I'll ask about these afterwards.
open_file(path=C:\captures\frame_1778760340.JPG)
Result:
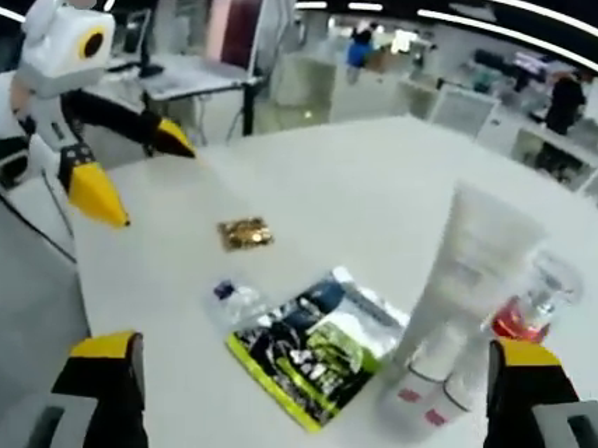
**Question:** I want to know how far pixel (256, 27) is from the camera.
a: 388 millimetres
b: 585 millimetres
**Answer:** b

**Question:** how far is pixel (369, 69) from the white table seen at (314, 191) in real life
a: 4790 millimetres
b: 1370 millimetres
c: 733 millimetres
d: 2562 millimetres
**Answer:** d

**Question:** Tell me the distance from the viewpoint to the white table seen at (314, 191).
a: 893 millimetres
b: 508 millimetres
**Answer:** b

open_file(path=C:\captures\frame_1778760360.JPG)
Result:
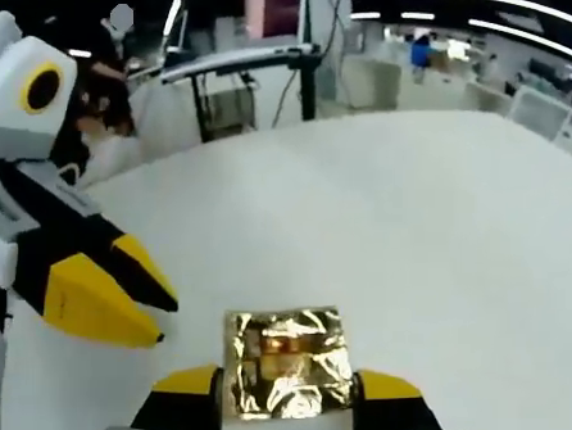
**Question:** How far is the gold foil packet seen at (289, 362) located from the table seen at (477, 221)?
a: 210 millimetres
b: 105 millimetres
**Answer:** a

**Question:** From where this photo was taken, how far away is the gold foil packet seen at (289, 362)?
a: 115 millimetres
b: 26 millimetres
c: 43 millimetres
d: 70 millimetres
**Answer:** a

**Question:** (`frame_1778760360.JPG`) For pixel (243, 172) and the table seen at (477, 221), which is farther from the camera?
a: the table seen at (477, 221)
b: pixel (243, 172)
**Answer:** b

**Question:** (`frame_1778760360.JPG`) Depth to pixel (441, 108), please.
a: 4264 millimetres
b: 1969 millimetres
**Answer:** b

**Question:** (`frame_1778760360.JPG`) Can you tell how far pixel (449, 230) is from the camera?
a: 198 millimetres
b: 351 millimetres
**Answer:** a

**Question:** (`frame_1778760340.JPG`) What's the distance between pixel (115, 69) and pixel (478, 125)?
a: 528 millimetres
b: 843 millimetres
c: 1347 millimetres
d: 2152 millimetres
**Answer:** d

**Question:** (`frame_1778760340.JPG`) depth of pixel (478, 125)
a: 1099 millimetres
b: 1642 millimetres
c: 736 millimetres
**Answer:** b

